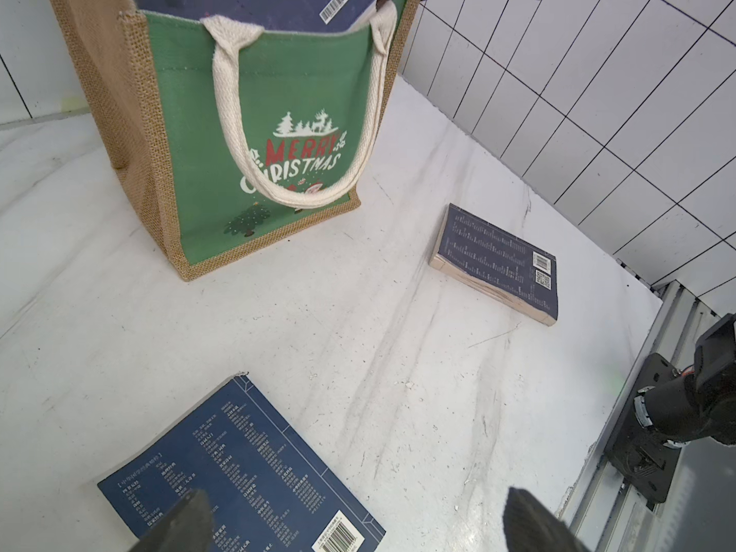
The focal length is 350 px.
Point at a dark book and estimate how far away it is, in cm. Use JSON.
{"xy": [479, 254], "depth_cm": 48.1}
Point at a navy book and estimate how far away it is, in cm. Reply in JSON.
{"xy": [297, 537], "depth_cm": 26.9}
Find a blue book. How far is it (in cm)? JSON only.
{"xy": [311, 22], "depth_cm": 23.8}
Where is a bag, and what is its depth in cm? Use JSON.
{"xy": [239, 115], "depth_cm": 23.2}
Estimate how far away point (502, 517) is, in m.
0.329
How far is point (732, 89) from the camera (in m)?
0.466
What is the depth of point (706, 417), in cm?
35.0
